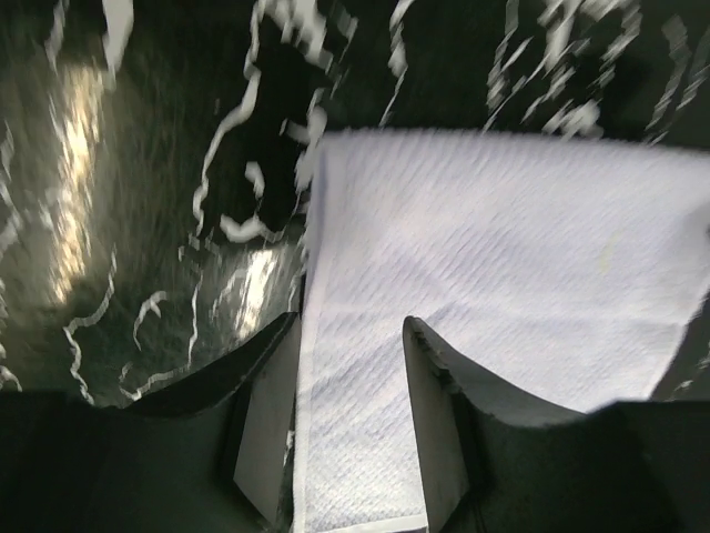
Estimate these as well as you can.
What is the Euclidean distance from the gripper fingertips to the white towel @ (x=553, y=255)? Tell me briefly. Answer: About 126 millimeters.
